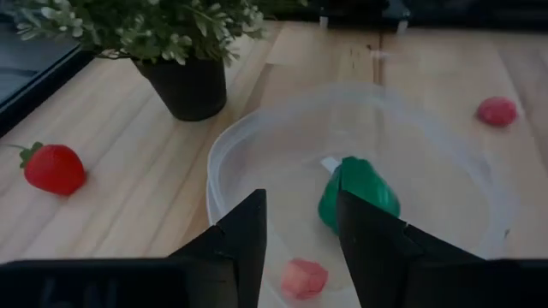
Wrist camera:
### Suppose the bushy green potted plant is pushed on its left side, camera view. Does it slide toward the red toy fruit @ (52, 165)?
no

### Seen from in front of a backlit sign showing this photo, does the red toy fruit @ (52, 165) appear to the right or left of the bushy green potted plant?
left

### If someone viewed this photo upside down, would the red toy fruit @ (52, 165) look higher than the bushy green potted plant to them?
yes

